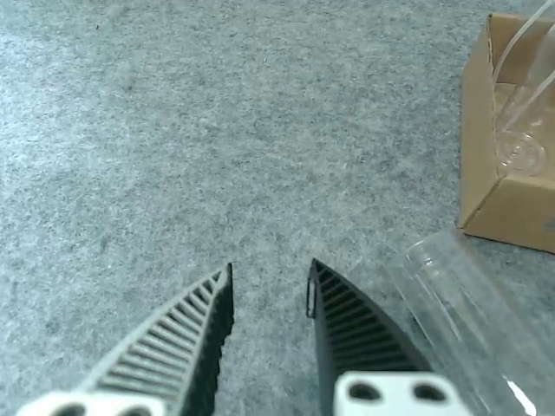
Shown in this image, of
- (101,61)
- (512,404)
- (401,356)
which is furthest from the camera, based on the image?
(101,61)

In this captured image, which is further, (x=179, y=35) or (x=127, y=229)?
(x=179, y=35)

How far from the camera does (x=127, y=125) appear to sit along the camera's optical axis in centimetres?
26.9

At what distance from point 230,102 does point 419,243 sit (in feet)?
0.53

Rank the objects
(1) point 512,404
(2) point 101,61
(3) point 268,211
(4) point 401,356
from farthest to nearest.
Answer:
1. (2) point 101,61
2. (3) point 268,211
3. (1) point 512,404
4. (4) point 401,356

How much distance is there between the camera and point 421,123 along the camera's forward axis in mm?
276

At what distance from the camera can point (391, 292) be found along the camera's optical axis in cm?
21.3

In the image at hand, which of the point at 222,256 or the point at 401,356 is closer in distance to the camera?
the point at 401,356

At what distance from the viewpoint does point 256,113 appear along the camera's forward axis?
276 mm

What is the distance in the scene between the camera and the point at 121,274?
0.712ft

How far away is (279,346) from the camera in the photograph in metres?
0.20

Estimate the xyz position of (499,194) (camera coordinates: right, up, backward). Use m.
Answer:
(0.116, 0.009, -0.205)

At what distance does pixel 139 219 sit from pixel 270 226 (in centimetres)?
7.8

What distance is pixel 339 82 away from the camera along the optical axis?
298mm

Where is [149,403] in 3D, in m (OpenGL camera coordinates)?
(-0.022, -0.034, -0.070)

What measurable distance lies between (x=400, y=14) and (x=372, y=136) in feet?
0.51

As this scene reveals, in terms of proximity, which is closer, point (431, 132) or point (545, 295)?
point (545, 295)

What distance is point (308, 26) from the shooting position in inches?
13.14

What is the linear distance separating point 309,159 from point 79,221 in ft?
0.48

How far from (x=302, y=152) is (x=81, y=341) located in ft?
0.55

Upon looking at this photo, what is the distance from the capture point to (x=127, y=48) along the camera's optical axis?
0.31 metres

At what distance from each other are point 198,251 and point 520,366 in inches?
6.85

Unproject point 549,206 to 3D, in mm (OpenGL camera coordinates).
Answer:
(141, 2, -202)
